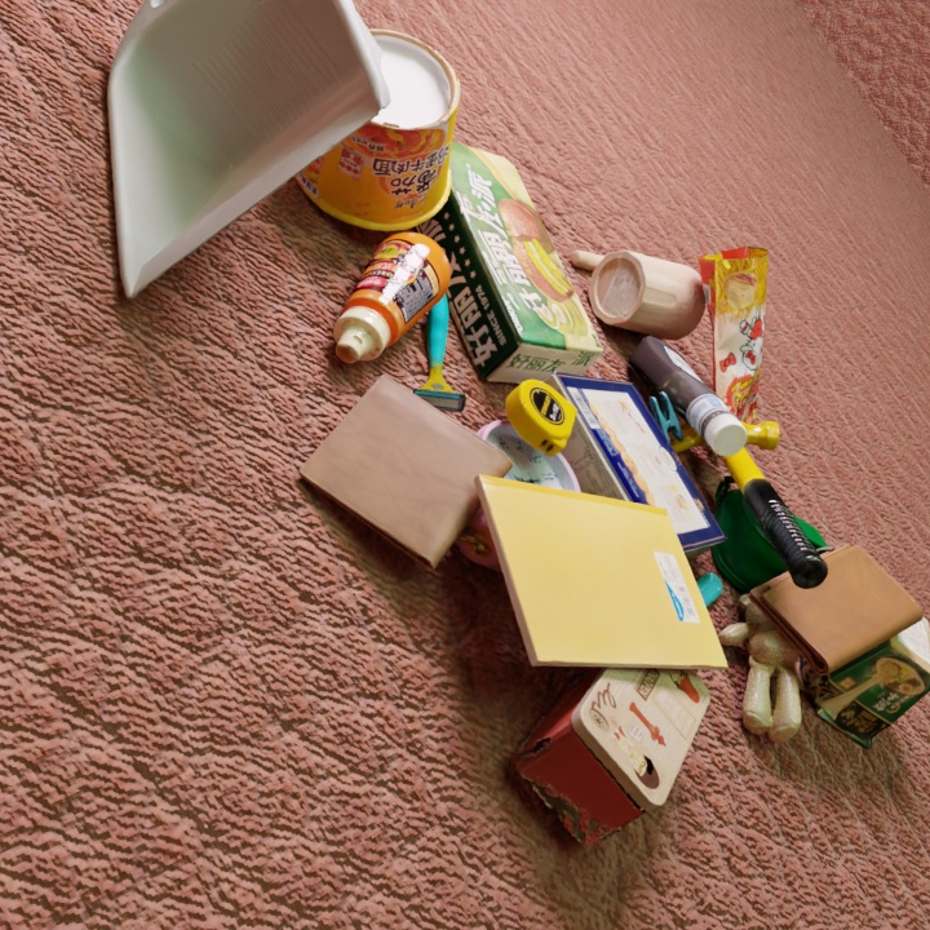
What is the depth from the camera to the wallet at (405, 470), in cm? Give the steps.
Opposite edges: (337, 424), (470, 515)
Physical span parallel to the image plane: about 11.3 cm
Apparent span = sqrt((470 - 337)^2 + (515 - 424)^2) = 161 px
Focal length: about 1190 px
Distance from the camera = focal length * physical span / apparent span = 1190 * 11.3 / 161 = 83.5 cm
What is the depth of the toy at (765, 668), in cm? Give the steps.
Opposite edges: (745, 594), (785, 740)
Physical span parallel to the image plane: about 13.7 cm
Apparent span = sqrt((785 - 745)^2 + (740 - 594)^2) = 151 px
Distance from the camera = focal length * physical span / apparent span = 1190 * 13.7 / 151 = 108.0 cm
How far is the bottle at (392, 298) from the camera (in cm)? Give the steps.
Opposite edges: (422, 234), (346, 364)
Physical span parallel to the image plane: about 12.0 cm
Apparent span = sqrt((422 - 346)^2 + (364 - 234)^2) = 151 px
Distance from the camera = focal length * physical span / apparent span = 1190 * 12.0 / 151 = 94.6 cm
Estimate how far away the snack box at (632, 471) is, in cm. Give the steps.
Opposite edges: (575, 375), (690, 555)
Physical span parallel to the image plane: about 18.8 cm
Apparent span = sqrt((690 - 575)^2 + (555 - 375)^2) = 214 px
Distance from the camera = focal length * physical span / apparent span = 1190 * 18.8 / 214 = 104.5 cm
